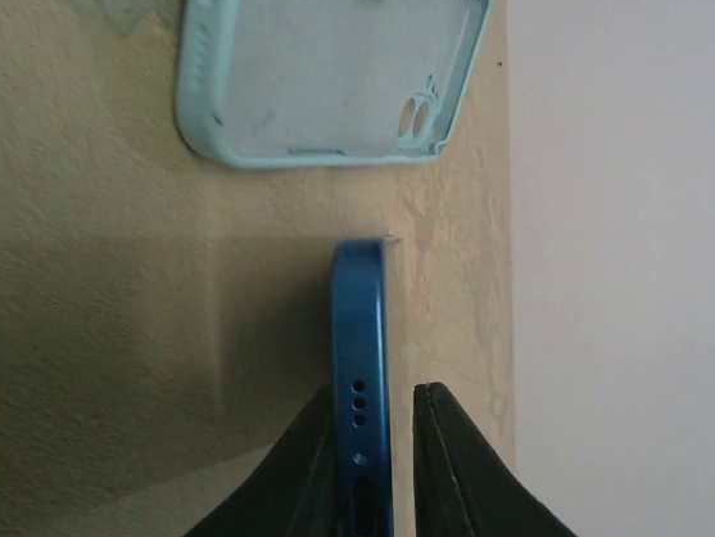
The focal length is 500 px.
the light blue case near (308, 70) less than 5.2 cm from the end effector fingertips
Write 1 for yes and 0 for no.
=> 0
